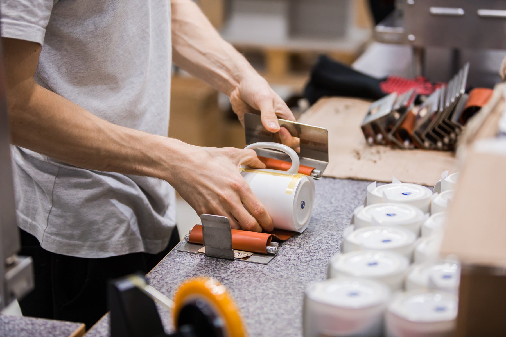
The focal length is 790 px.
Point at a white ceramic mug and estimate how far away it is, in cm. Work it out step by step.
Pixel: (282, 191)
Edge pixels: (256, 143), (303, 230)
Span in pixels = sqrt((303 - 256)**2 + (230 - 143)**2) = 99 px
Actual span ~ 14.0 cm
Distance = focal length * actual span / span in pixels = 790 * 14.0 / 99 = 111.7 cm
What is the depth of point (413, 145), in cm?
151.1
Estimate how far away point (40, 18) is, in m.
0.988
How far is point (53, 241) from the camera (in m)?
1.211
